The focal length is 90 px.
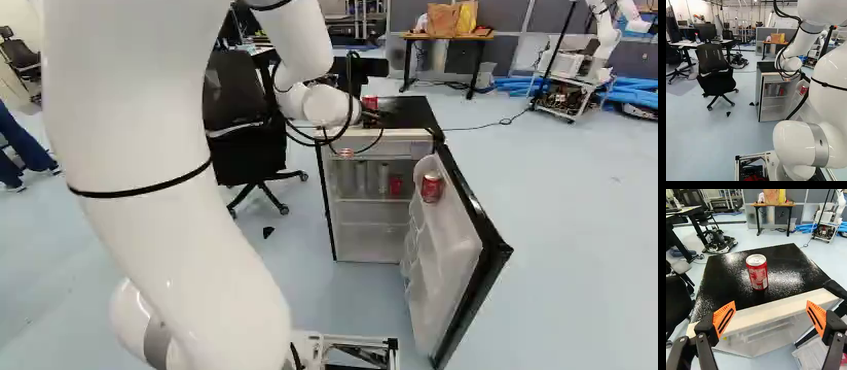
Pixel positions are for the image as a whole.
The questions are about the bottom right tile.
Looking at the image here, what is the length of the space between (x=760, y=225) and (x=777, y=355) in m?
3.327

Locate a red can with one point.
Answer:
(757, 273)

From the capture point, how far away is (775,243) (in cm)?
232.0

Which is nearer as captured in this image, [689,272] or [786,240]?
[689,272]

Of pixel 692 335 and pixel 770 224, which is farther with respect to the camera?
pixel 770 224

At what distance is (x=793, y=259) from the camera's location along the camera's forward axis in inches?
15.64

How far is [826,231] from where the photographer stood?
6.538 ft

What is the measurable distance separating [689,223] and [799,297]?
529.6 centimetres

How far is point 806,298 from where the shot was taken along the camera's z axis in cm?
25.0

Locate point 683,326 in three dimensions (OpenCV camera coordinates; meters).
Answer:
(-0.794, 0.520, 1.080)

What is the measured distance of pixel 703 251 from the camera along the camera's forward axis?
2224mm

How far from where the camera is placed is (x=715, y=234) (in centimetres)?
205.4

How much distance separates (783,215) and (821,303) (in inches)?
123.45

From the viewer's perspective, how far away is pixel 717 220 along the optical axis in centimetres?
428.0

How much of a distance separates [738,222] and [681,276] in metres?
3.857

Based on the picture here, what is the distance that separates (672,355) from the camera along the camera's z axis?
9.1 centimetres

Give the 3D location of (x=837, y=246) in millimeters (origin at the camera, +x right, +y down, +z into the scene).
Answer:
(1964, -809, 1941)

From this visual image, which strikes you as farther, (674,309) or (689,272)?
(689,272)
